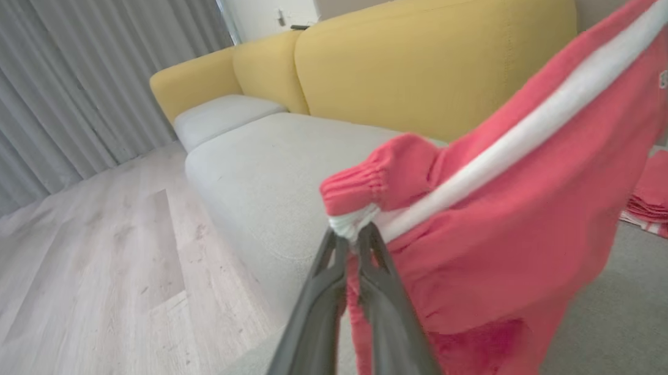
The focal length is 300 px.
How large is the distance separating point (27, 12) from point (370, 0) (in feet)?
9.523

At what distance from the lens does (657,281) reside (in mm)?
278

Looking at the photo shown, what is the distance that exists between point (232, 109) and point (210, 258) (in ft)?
3.496

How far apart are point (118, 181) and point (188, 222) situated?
145.0cm

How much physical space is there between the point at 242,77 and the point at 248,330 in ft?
6.565

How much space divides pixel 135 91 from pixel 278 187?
2957 mm

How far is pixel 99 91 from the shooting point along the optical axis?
111.05 inches

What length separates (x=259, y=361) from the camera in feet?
1.201

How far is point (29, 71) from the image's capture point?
2.531 m

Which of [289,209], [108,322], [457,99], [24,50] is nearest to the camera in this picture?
[289,209]

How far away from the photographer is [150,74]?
2978mm

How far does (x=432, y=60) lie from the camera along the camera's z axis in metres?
0.774

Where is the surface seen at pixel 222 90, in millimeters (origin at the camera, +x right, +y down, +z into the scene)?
(-904, -792, 2518)

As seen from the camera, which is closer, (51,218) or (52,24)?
(51,218)

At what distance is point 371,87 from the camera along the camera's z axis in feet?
3.455

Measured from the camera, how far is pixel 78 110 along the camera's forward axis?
2.777m

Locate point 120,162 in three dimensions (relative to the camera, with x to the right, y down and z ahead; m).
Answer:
(-2.117, -0.245, 3.055)

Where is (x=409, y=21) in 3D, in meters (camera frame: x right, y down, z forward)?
(0.204, -0.450, 0.815)

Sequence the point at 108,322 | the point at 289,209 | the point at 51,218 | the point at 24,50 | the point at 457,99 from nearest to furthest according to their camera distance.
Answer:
the point at 289,209 < the point at 457,99 < the point at 108,322 < the point at 51,218 < the point at 24,50

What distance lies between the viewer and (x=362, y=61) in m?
1.039

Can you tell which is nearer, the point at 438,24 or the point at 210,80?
the point at 438,24

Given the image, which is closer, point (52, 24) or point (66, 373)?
point (66, 373)

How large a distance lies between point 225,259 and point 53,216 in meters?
1.959
